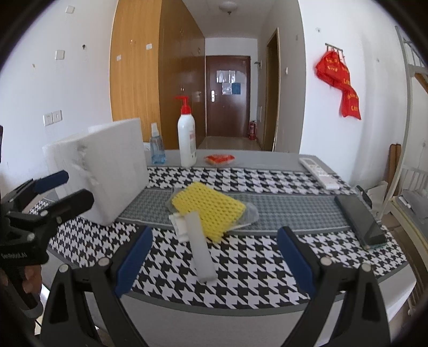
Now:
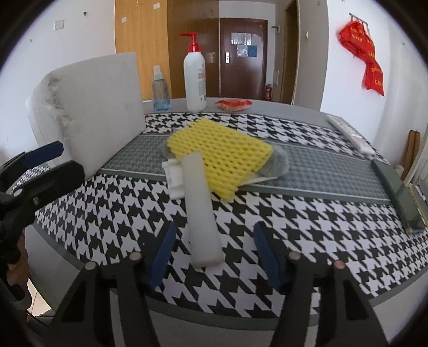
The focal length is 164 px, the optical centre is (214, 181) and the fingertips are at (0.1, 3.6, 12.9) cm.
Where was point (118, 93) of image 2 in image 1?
[128, 156]
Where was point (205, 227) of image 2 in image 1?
[204, 259]
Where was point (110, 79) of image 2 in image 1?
[122, 144]
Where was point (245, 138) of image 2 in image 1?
[227, 199]
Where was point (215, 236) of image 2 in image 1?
[211, 264]
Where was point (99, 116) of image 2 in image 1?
[116, 176]
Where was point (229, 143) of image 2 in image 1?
[216, 203]
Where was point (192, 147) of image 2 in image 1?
[191, 206]
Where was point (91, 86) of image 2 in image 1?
[109, 151]
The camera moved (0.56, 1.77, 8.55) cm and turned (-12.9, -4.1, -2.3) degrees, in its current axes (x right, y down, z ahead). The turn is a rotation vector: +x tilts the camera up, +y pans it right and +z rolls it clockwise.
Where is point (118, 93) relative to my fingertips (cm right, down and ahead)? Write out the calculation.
Match in image 1: (128, 156)
Lens distortion: too large to triangulate
Depth by eye: about 19.8 cm
Right of the camera: about -15.0 cm
Down from the camera: about -13.8 cm
From the fingertips = (right, down, depth) - fingertips = (-15.0, -13.8, 19.8) - (0.1, 3.6, 12.9) = (-15.1, -17.4, 6.9) cm
Would the fingertips close on that exact spot? no
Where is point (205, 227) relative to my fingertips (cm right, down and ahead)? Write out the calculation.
Match in image 1: (204, 259)
Lens distortion: too large to triangulate
Depth by eye: about 12.0 cm
Right of the camera = (x - centre x) * depth / focal length = (205 - 214) * 12.0 / 164 = -0.7 cm
Down from the camera = (y - centre y) * depth / focal length = (227 - 181) * 12.0 / 164 = 3.4 cm
From the fingertips = (right, down, depth) - fingertips = (-0.7, 3.4, 12.0) - (0.1, 3.6, 12.9) = (-0.8, -0.2, -0.9) cm
Would the fingertips close on that exact spot? yes
